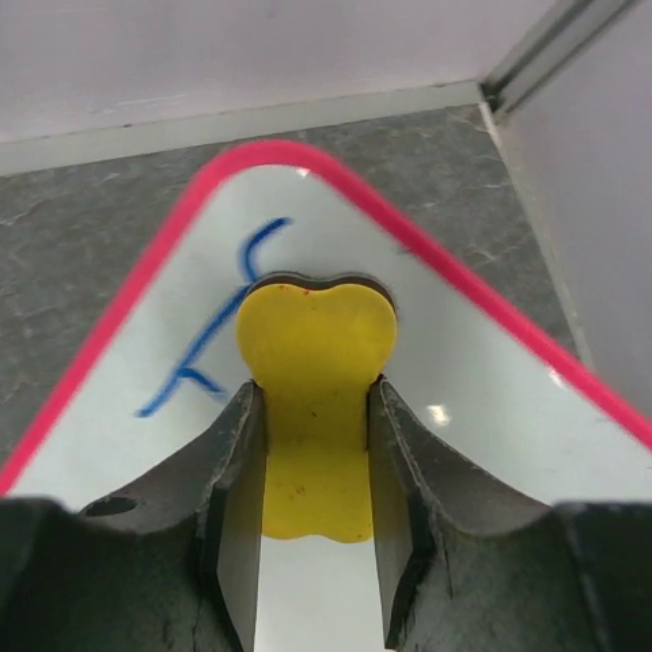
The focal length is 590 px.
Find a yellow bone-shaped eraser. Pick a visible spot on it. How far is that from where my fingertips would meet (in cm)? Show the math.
Where the fingertips would meet: pixel (319, 394), depth ≈ 15.0 cm
Yellow bone-shaped eraser: pixel (314, 325), depth ≈ 13.3 cm
Forward = object depth - fingertip depth = 13.3 - 15.0 = -1.7 cm
Right of the fingertips ≈ -0.1 cm
Down from the fingertips ≈ -1.7 cm
Total distance = √(forward² + right² + down²) = √((-1.7)² + (-0.1)² + (-1.7)²) = 2.4 cm
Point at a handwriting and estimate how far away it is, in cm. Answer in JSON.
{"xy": [186, 372], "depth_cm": 15.8}
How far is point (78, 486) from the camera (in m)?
0.168
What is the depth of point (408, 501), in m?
0.076
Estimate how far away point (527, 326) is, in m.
0.148
